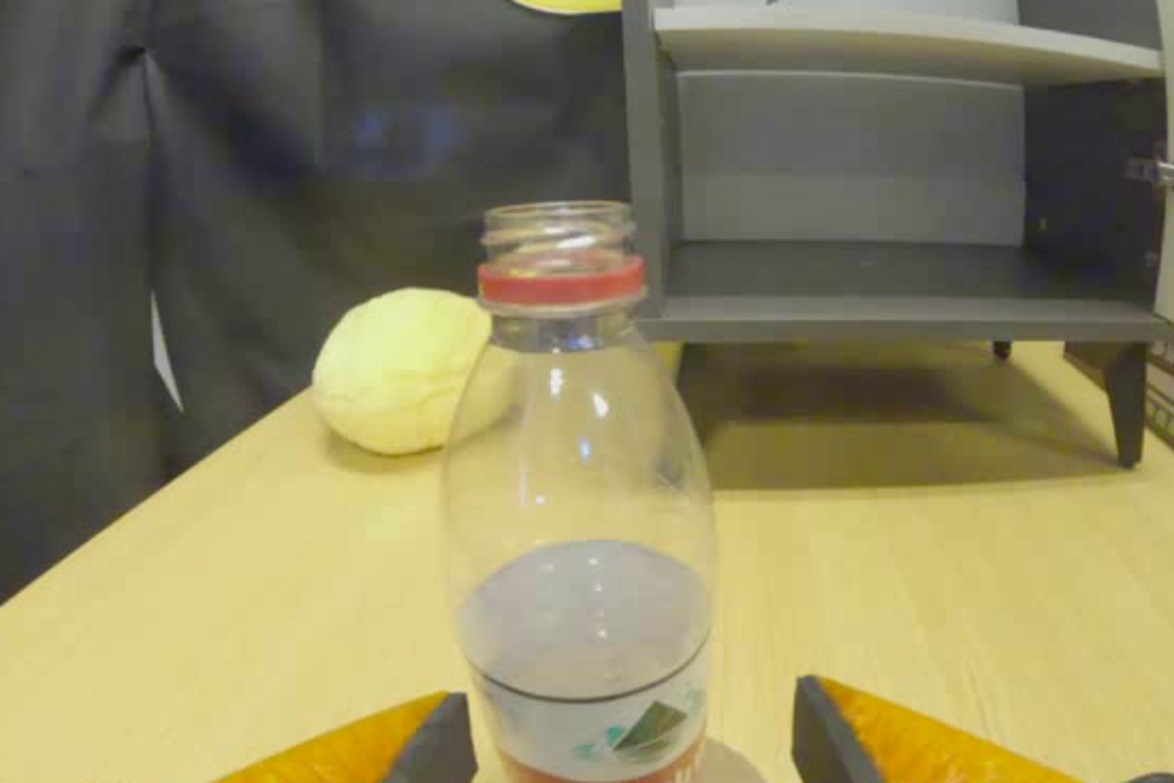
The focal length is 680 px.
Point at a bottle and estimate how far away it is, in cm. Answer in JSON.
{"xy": [577, 493], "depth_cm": 13.1}
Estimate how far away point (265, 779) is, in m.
0.088
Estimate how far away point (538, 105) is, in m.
0.757
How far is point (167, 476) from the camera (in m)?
0.770
